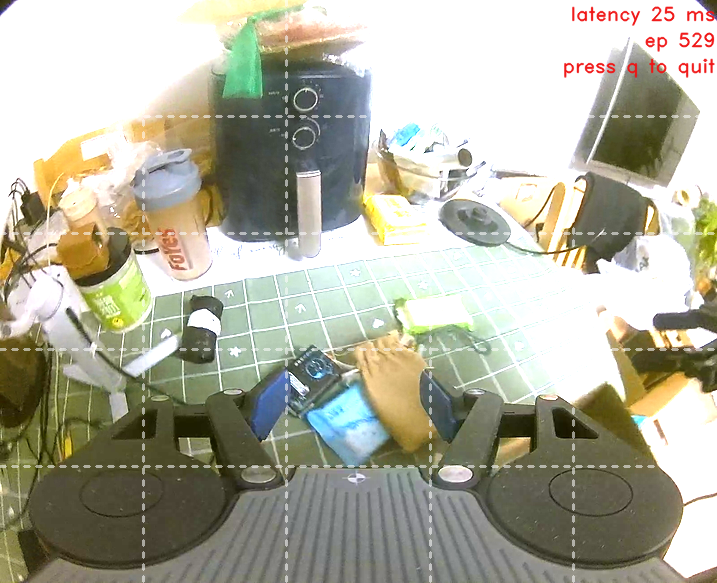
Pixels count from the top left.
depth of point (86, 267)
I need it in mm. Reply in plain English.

293 mm, roughly.

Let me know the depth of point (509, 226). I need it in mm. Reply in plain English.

I'd say 633 mm.

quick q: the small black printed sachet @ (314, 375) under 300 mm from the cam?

no

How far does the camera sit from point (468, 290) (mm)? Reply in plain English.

Somewhere near 512 mm.

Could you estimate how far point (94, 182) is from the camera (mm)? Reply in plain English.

The camera is 386 mm from point (94, 182).

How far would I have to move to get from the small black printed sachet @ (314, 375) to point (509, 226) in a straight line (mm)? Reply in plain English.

Best guess: 515 mm.

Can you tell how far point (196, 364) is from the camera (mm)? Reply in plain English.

378 mm.

